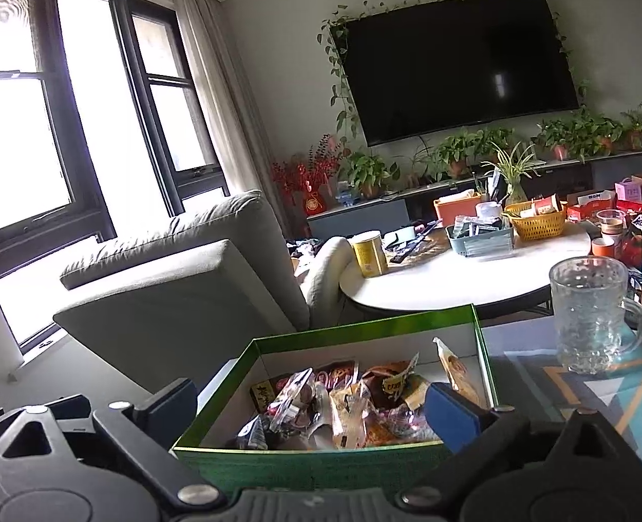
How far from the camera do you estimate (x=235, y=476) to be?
10.87 inches

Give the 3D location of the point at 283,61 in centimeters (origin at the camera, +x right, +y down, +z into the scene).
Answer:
(-25.7, -144.7, 248.3)

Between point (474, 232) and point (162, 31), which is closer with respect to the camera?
point (474, 232)

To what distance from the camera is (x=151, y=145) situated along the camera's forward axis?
1899 millimetres

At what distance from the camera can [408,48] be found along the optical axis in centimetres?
224.2

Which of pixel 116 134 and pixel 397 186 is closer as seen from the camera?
pixel 116 134

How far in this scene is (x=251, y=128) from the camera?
8.263 feet

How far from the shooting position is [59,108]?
126.7 cm

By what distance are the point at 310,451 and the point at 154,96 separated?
2.20m

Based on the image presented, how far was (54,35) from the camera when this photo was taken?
1194 mm

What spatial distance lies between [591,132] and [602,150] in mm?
144

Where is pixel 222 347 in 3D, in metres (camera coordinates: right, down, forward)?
(-0.215, 0.186, 0.800)

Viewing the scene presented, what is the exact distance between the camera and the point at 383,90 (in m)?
2.39

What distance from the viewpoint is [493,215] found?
1048 millimetres

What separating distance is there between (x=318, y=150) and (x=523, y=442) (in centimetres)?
263.8

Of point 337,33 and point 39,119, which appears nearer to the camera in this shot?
point 39,119

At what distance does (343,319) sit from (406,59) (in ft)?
6.65
